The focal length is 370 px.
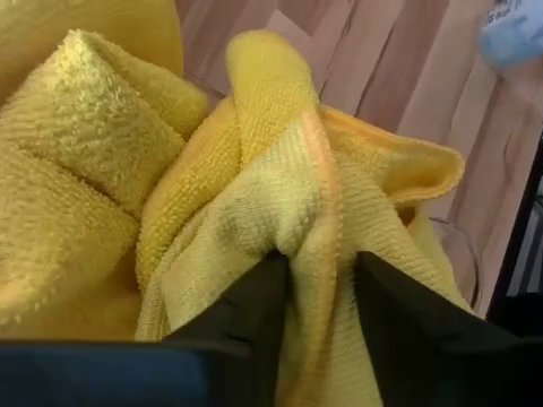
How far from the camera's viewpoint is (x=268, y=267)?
0.300ft

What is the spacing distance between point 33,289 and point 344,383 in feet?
0.261

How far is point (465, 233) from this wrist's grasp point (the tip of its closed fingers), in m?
0.275

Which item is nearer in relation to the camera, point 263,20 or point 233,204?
point 233,204

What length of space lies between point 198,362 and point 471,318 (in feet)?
0.170

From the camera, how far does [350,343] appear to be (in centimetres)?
9.8

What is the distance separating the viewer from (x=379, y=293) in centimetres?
8.1

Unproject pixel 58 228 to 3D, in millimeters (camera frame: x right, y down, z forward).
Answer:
(-50, 6, 89)

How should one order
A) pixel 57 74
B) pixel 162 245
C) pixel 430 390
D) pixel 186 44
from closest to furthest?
pixel 430 390 → pixel 57 74 → pixel 162 245 → pixel 186 44

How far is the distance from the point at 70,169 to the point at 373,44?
0.255 meters

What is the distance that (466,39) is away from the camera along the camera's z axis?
32.7cm

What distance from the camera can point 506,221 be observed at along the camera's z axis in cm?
35.7

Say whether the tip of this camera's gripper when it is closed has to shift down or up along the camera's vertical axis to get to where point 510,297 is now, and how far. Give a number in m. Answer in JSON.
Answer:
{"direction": "down", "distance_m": 0.079}

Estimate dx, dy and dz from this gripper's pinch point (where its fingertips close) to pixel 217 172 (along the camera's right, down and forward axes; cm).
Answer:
(-3.2, -3.0, 0.4)

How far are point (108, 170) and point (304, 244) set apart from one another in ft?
0.180

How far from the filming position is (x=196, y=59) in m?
0.225

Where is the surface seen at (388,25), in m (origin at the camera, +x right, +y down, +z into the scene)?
(0.093, -0.142, 0.287)

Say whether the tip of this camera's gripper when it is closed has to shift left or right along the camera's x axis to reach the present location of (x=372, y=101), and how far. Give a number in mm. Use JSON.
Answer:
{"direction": "right", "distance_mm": 63}

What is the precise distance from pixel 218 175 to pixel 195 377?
0.266 feet

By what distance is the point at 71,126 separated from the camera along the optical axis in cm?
9.0

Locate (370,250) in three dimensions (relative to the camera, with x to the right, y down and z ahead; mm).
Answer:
(28, 13, 101)

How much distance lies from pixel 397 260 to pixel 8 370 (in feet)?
0.290

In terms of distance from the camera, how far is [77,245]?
91mm

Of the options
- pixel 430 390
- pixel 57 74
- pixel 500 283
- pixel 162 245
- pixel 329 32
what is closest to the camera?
pixel 430 390

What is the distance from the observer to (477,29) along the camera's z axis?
0.334 metres

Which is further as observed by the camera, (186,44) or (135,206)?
(186,44)

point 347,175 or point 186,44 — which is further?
point 186,44
